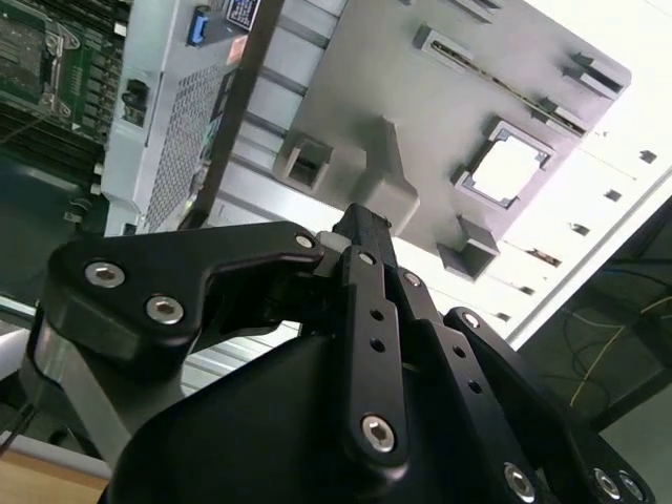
Input: I'd like the distance from the camera to pixel (155,426).
Output: The distance from the camera to pixel (155,426) is 0.057 m.
Input: Less than 0.2 m between the lens and the cpu at (510,167)?
Output: Nope
Input: From the camera's point of view, which is nearer: pixel (145,379) or pixel (621,119)?
Output: Comparing pixel (145,379) and pixel (621,119), the smaller distance from the camera belongs to pixel (145,379).
Input: is pixel (32,80) more distant from the lens than pixel (634,437)
Output: Nope
Input: Depth of pixel (566,383) from the viewer?
Output: The camera is separated from pixel (566,383) by 1.663 m.
Input: Let me know the depth of pixel (128,140).
Output: The image puts pixel (128,140) at a depth of 0.190 m.
